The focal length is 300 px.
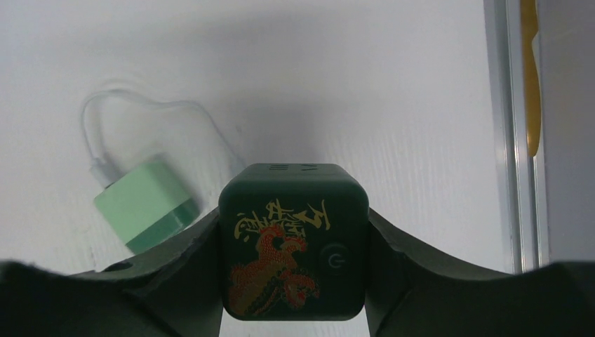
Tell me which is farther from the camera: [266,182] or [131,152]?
[131,152]

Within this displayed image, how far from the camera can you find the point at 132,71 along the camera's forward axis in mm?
191

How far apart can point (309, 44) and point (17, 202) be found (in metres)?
0.216

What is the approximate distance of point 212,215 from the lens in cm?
12.2

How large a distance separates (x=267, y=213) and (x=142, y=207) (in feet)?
0.335

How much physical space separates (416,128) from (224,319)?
18.8 centimetres

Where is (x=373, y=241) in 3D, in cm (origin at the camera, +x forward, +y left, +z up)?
(10.5, -2.6, -2.4)

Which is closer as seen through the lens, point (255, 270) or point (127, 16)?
point (255, 270)

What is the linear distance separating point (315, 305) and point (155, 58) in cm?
17.4

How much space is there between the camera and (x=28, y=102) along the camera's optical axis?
0.622ft

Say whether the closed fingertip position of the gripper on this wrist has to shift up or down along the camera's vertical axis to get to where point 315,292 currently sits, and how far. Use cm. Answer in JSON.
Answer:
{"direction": "down", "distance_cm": 2.8}

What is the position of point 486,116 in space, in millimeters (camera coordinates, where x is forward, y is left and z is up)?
(206, -129, 37)

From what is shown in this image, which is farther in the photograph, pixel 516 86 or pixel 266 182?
pixel 516 86

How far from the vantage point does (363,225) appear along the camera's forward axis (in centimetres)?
11.0

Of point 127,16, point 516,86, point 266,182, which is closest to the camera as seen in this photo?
point 266,182

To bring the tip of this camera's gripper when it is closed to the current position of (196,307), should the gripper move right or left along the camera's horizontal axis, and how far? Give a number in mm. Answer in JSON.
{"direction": "left", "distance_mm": 29}

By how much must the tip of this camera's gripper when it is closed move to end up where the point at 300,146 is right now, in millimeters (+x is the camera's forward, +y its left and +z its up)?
(53, -3, 34)

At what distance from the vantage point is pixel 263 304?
11.4 cm

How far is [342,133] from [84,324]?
17.4cm

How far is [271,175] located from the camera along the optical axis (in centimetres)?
11.9

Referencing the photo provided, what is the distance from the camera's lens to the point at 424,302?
0.211ft

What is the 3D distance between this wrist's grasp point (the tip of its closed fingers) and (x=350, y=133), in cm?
7.8

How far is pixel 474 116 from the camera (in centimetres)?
20.6

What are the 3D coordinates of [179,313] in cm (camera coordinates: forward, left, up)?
(7.6, 3.0, -3.6)

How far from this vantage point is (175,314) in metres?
0.074

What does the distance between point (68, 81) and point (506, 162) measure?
0.299 m

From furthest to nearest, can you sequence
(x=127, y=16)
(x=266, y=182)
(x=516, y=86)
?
(x=516, y=86), (x=127, y=16), (x=266, y=182)
